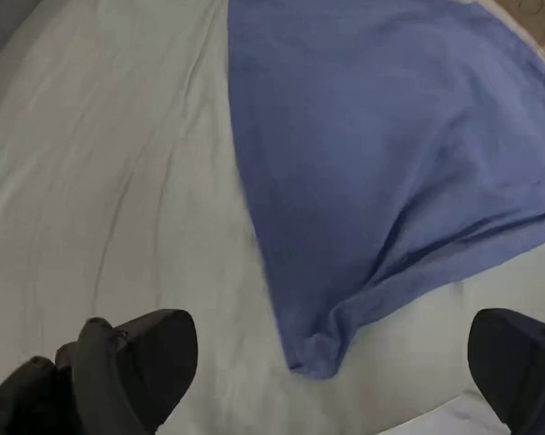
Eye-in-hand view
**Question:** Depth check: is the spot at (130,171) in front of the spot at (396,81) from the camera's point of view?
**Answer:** Yes.

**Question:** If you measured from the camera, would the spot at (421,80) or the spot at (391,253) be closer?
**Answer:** spot at (391,253)

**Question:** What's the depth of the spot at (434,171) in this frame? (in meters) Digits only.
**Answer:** 0.186

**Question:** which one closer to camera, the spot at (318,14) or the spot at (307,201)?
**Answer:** spot at (307,201)

